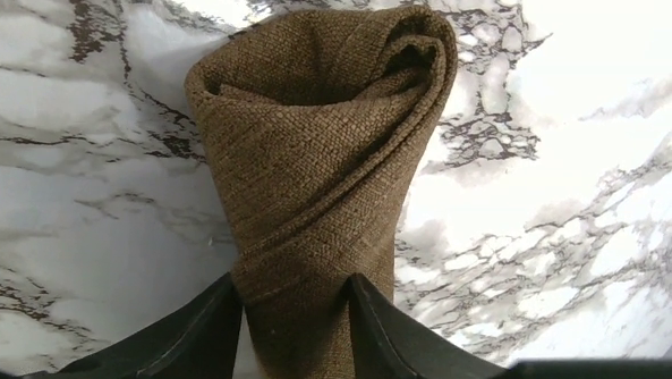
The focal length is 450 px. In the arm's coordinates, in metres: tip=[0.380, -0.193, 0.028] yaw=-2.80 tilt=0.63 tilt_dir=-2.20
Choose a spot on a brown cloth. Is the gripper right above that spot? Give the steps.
Brown cloth: at (305, 171)
Where the gripper would land: (293, 283)
Gap right in the picture: about -0.004 m
Gap up in the picture: about 0.048 m
Picture right, in the arm's axes = (cos(yaw), sin(yaw)) = (cos(-2.80), sin(-2.80)) = (-0.942, -0.335)
Picture up, in the arm's axes = (-sin(yaw), cos(yaw)) = (0.335, -0.942)
Move = gap right * picture right + gap up * picture up = -0.004 * (-0.942, -0.335) + 0.048 * (0.335, -0.942) = (0.020, -0.044) m
Target = tip + move = (0.380, -0.193) + (0.020, -0.044) = (0.400, -0.237) m
Length of the move = sqrt(0.020^2 + (-0.044)^2) = 0.048 m
Lined up (within 0.02 m)? 0.048 >= 0.02, so no
